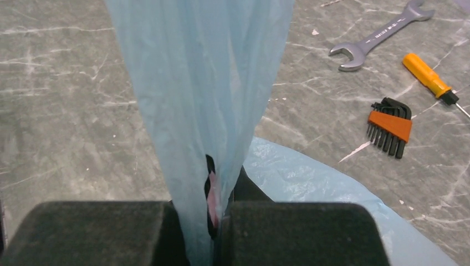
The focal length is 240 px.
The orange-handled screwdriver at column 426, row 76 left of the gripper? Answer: No.
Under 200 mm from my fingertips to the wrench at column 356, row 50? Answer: No.
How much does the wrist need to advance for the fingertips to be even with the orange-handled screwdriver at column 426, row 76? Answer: 18.3 cm.
